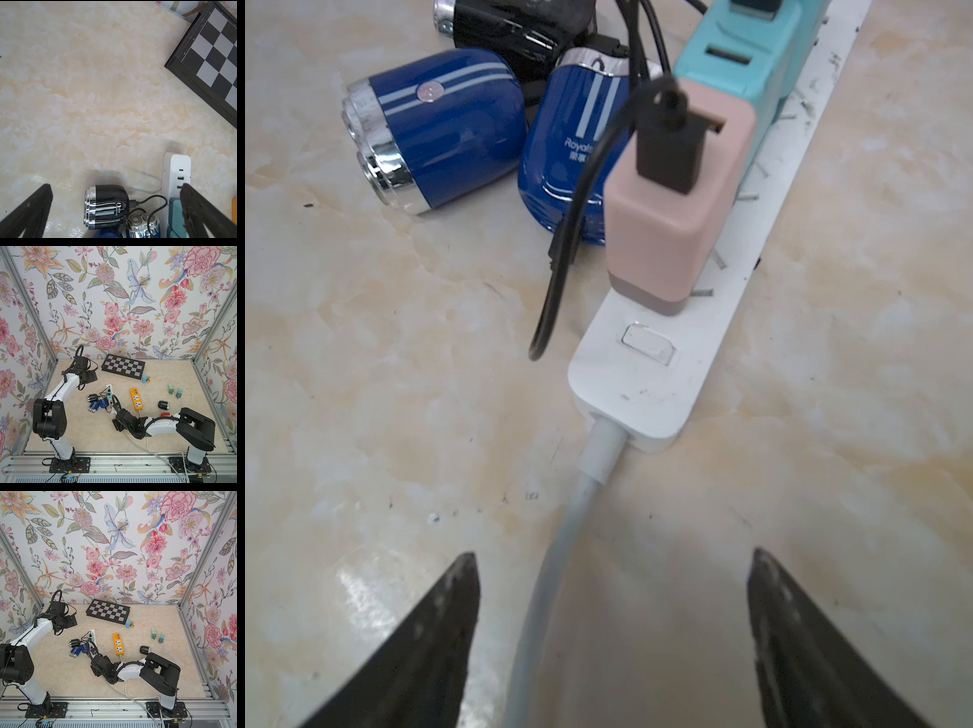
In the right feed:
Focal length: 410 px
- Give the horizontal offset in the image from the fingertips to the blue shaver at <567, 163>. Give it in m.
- 0.02 meters to the left.
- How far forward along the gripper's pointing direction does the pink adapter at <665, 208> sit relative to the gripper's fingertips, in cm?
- 3 centimeters.
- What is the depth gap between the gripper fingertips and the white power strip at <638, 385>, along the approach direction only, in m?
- 0.05 meters.
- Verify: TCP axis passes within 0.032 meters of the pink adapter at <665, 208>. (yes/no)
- No.
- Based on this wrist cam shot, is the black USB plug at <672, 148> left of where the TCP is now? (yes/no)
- No.
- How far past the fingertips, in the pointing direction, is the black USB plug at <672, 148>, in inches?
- 1 inch.
